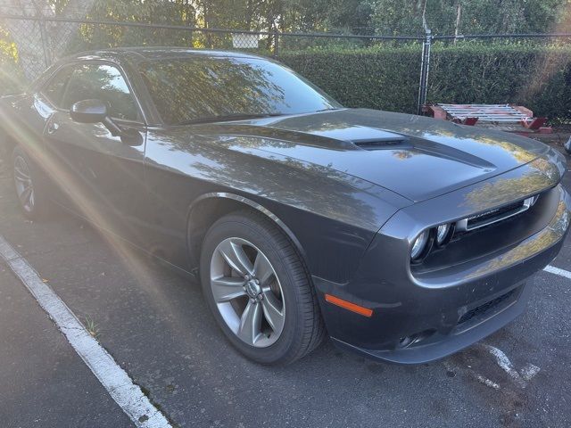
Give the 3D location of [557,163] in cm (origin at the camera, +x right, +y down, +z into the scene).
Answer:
(149, -28, 252)

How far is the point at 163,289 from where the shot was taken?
3.18m

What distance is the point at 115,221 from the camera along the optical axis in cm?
317

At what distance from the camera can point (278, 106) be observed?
3.24m

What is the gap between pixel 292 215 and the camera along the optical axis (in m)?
2.01

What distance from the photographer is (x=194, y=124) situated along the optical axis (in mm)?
2781

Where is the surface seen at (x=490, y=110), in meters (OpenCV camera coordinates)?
(3.30, -1.68, 7.44)

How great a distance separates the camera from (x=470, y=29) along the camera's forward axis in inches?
741

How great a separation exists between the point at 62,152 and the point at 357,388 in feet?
9.14

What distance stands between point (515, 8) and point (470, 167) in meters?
19.6

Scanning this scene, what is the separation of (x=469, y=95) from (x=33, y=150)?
7446 mm

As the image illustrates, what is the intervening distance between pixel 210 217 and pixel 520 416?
1778mm

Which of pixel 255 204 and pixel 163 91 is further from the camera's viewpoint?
pixel 163 91

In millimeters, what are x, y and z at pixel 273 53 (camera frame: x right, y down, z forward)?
(-219, -2934, 8398)

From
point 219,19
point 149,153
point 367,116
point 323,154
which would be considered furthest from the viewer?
point 219,19

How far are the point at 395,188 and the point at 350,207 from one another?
0.68 feet

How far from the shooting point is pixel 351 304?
190 cm

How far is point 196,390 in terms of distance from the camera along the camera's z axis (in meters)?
2.24

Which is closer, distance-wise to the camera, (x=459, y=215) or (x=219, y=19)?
(x=459, y=215)

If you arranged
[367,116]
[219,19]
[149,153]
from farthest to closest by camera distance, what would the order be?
[219,19]
[367,116]
[149,153]

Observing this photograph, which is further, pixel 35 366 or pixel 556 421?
pixel 35 366

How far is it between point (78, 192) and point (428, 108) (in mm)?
6229

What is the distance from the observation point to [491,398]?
2180 millimetres
